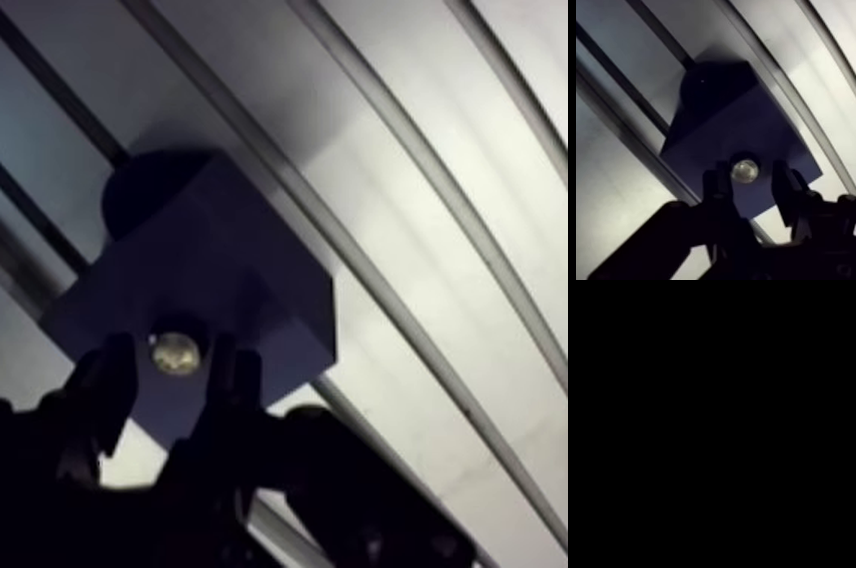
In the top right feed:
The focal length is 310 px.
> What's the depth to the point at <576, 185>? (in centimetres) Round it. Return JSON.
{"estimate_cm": 27}
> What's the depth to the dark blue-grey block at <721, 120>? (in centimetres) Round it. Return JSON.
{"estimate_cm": 18}
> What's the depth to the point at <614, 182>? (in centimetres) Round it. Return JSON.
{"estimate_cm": 26}
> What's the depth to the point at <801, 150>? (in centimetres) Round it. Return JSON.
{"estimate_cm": 18}
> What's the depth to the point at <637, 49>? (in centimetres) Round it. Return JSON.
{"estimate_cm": 23}
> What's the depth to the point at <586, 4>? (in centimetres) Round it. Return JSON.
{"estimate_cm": 21}
